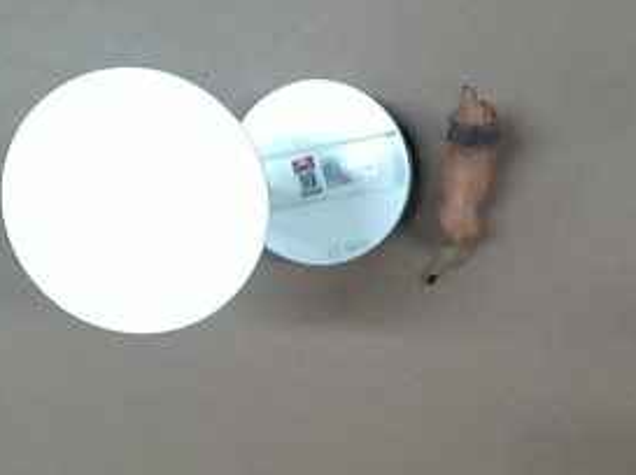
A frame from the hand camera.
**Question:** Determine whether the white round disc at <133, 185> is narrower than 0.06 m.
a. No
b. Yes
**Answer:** a

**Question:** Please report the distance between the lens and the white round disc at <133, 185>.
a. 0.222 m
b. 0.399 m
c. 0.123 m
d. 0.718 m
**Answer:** b

